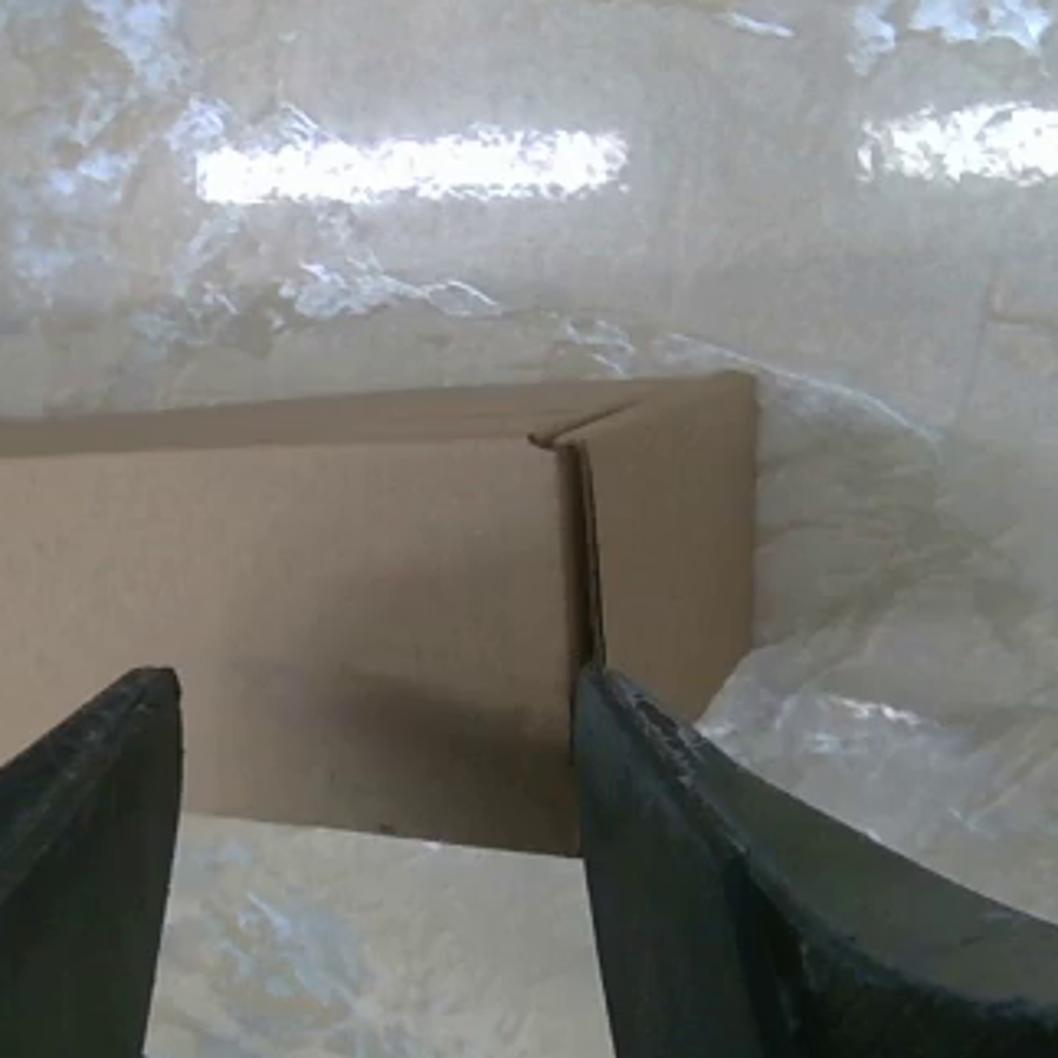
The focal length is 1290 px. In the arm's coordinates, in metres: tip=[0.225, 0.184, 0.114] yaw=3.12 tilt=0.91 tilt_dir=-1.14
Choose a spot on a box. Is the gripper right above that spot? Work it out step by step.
Box: at (375, 581)
Spot straight below the gripper: (393, 684)
Gap right in the image: about -0.001 m
Gap up in the image: about 0.012 m
Image right, in the arm's axes = (cos(yaw), sin(yaw)) = (cos(3.12), sin(3.12)) = (-1.000, 0.022)
Image up, in the arm's axes = (-sin(yaw), cos(yaw)) = (-0.022, -1.000)
Move = gap right * image right + gap up * image up = -0.001 * (-1.000, 0.022) + 0.012 * (-0.022, -1.000) = (0.001, -0.012) m
Goal = tip + move = (0.225, 0.184) + (0.001, -0.012) = (0.226, 0.172) m
Length of the move = sqrt(0.001^2 + (-0.012)^2) = 0.012 m
Lined up (within 0.02 m)? 0.012 < 0.02, so yes
